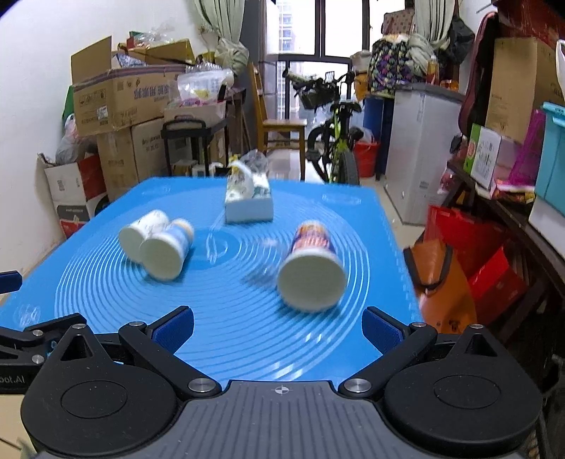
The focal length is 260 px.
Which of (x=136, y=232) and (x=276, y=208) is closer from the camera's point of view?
(x=136, y=232)

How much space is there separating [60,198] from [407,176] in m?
1.844

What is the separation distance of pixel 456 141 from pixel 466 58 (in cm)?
89.4

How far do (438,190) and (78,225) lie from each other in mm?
1764

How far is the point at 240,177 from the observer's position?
0.532 m

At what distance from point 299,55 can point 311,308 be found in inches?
116.86

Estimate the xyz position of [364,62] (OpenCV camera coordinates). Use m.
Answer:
(0.745, -1.680, 1.859)

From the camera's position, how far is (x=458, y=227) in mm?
832

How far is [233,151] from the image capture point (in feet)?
6.029

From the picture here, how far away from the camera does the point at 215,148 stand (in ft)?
4.858

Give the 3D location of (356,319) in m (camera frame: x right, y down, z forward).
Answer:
(0.088, 0.083, 0.296)

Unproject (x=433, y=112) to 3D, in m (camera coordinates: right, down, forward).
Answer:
(0.740, -0.667, 1.011)

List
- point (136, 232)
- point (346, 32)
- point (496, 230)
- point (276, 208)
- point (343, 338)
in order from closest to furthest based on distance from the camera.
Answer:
point (343, 338), point (136, 232), point (276, 208), point (496, 230), point (346, 32)

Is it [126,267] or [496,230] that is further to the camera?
[496,230]

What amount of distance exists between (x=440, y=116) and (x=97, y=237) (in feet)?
4.706

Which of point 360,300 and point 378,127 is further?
point 378,127

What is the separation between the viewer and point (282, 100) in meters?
2.672

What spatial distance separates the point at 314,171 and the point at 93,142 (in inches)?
61.94

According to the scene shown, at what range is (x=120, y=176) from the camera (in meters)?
0.875

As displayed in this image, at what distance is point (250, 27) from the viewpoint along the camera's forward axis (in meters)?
1.589

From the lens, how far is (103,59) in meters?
0.539

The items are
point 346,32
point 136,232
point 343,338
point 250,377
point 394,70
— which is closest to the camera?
point 250,377

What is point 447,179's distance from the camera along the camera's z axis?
1.061 meters
